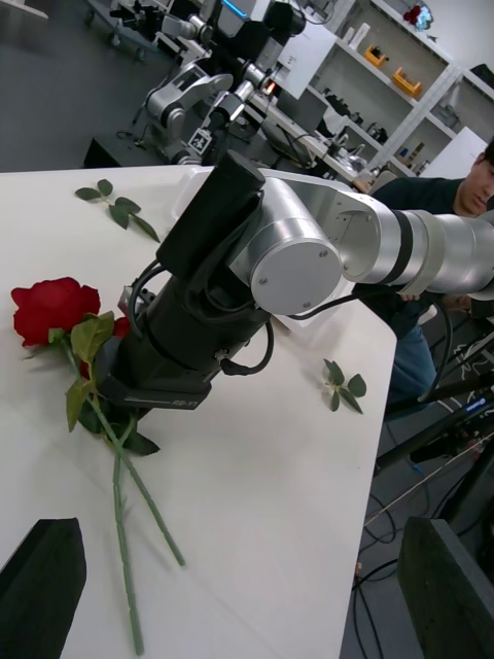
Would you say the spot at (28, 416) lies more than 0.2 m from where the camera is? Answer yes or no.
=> yes
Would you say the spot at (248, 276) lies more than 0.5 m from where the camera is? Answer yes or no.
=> no
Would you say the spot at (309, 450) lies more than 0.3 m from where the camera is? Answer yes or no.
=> yes
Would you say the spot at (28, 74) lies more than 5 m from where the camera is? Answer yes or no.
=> no
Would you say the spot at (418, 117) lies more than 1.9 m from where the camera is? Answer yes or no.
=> yes
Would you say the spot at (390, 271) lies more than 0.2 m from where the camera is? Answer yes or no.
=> yes
